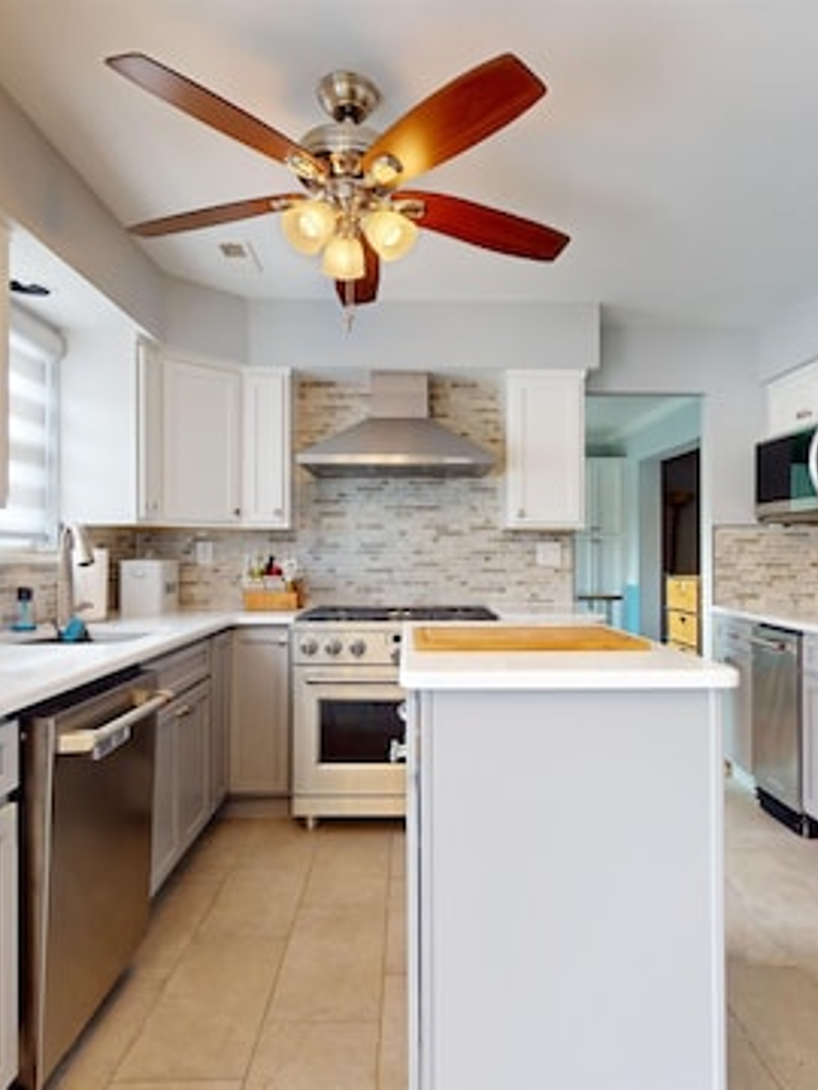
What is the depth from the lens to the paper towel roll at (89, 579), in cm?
313.3
